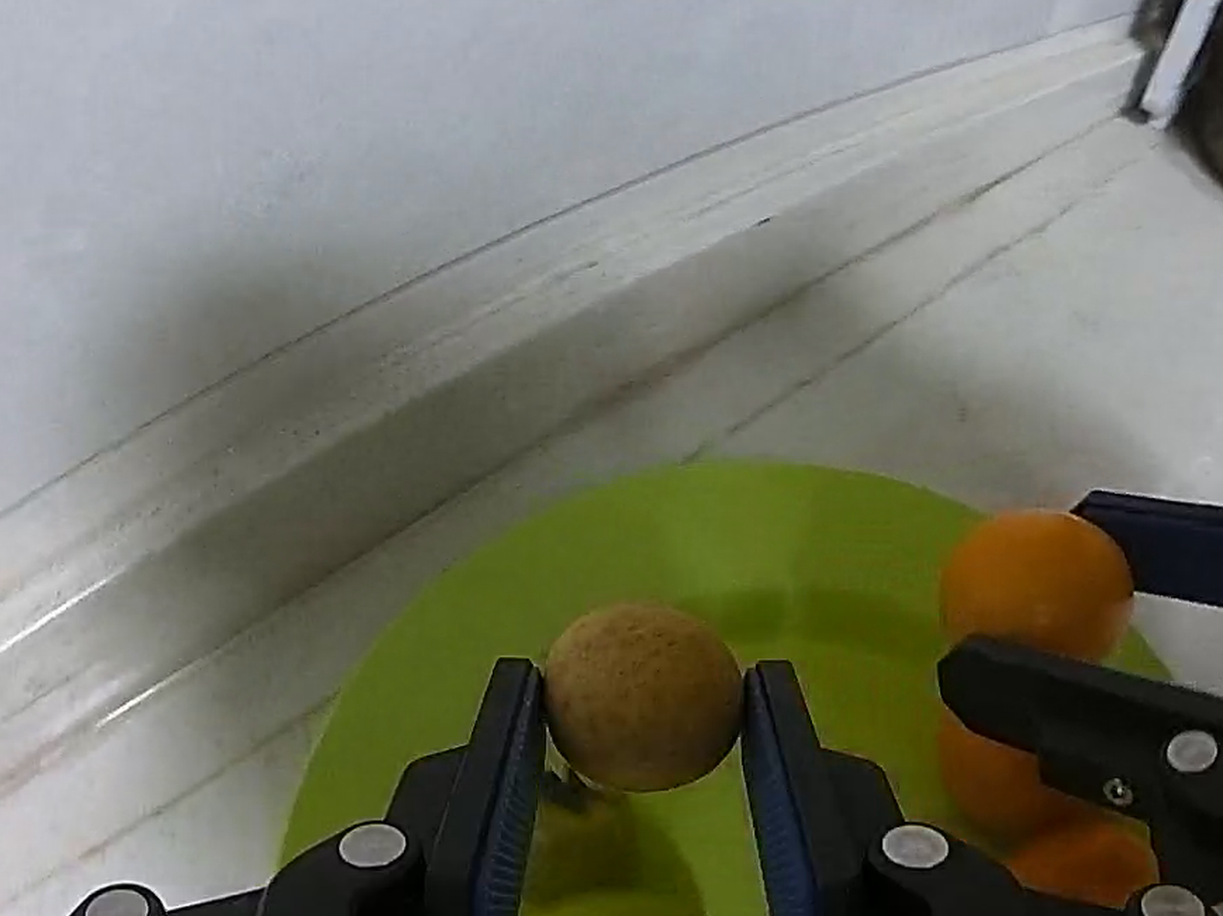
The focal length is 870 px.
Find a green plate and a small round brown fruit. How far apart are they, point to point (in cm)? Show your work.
Green plate: at (428, 708), depth ≈ 17.8 cm
Small round brown fruit: at (642, 701), depth ≈ 11.1 cm
Difference in the image plane ≈ 5.1 cm
Depth difference = 17.8 − 11.1 = 6.7 cm
Total distance = √(difference in the image plane² + depth difference²) = √(5.1² + 6.7²) = 8.4 cm
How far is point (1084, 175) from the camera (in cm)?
37.5
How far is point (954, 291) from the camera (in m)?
0.305
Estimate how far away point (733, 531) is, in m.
0.214
